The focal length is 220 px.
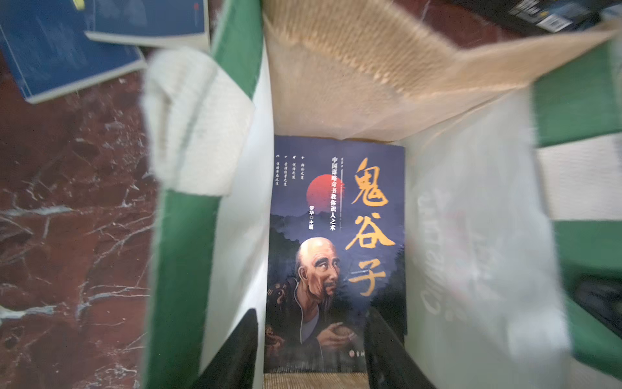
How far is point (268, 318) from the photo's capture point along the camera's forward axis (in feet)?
0.669

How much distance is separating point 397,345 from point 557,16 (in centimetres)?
57.0

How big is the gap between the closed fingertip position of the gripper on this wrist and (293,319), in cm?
12.7

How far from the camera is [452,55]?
8.7 centimetres

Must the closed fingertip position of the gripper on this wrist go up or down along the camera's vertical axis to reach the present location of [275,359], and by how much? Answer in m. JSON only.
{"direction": "down", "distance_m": 0.093}

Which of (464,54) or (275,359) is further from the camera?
(275,359)

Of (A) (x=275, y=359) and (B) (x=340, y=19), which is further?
(A) (x=275, y=359)

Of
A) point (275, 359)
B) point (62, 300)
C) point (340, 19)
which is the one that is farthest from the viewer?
point (62, 300)

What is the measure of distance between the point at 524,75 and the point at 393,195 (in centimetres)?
13.0

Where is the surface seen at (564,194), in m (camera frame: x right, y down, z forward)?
(0.137, 0.000, 0.117)

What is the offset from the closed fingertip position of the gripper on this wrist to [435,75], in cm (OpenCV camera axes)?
(5.6, -10.0, 0.3)

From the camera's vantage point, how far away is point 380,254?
0.720ft

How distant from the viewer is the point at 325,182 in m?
0.218

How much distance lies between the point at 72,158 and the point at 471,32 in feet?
2.045

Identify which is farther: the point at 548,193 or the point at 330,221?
the point at 330,221

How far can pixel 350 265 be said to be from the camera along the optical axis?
0.706 feet

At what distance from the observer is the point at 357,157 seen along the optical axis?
22.3cm

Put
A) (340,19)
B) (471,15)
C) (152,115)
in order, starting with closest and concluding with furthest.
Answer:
1. (152,115)
2. (340,19)
3. (471,15)

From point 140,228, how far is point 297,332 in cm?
22.0

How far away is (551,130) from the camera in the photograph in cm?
11.7

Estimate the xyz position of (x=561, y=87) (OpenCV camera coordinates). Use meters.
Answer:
(0.127, -0.051, 0.110)

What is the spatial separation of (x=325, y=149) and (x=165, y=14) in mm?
258

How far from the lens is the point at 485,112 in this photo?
0.138 meters

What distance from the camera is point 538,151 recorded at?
0.403ft

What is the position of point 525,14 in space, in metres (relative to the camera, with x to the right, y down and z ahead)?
(0.361, -0.281, 0.364)

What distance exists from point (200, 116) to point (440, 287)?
229mm

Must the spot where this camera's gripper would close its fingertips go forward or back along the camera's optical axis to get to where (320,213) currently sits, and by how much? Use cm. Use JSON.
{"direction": "forward", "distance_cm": 12.0}
